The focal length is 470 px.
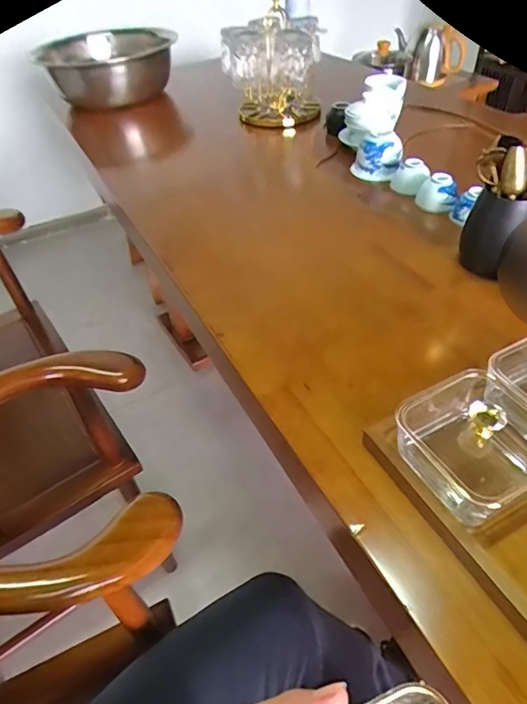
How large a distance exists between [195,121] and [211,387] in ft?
2.72

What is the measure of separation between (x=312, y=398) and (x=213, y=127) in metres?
1.17

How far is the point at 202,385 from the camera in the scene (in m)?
1.62

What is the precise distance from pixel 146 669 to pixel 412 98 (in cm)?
97.2

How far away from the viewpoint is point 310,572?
107.4cm

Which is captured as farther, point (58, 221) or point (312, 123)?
point (58, 221)

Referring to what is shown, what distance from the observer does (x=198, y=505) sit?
46.31 inches

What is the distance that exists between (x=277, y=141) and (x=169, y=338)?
2.756 feet

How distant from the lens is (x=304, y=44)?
87.2 cm

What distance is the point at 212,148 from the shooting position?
1.40 meters

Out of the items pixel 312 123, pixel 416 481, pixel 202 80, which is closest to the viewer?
pixel 416 481

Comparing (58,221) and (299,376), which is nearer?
(299,376)

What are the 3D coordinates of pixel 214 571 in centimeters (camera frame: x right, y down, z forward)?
(-11.3, 50.7, 108.6)

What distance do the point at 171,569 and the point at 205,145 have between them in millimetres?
1140

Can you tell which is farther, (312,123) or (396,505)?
(312,123)

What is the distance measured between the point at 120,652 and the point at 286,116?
3.312 ft

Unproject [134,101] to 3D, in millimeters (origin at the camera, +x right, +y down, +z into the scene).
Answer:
(-335, -652, 1219)

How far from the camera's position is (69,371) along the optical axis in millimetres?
593

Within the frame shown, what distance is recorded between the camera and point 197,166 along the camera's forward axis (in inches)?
55.42

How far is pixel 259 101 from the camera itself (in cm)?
101.5

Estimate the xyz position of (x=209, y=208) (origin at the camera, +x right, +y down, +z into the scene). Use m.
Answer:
(-0.175, -0.470, 1.532)

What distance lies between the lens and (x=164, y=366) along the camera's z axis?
1618 mm

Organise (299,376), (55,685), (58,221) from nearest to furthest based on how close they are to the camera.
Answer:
1. (299,376)
2. (55,685)
3. (58,221)
